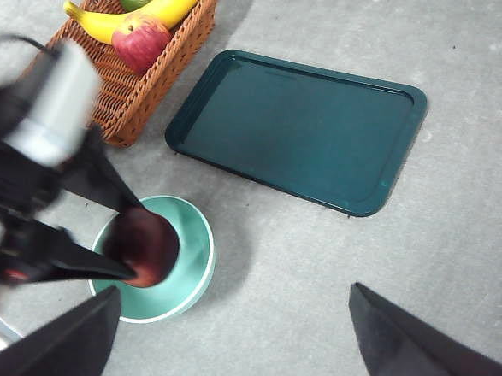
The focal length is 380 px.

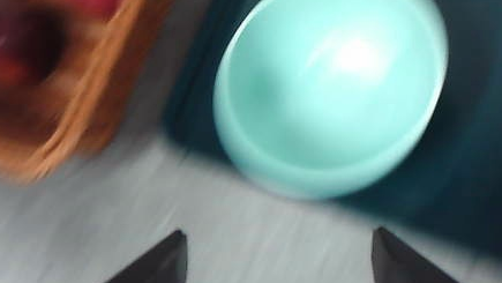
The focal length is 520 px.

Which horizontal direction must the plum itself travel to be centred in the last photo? right
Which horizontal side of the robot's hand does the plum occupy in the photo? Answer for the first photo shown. left
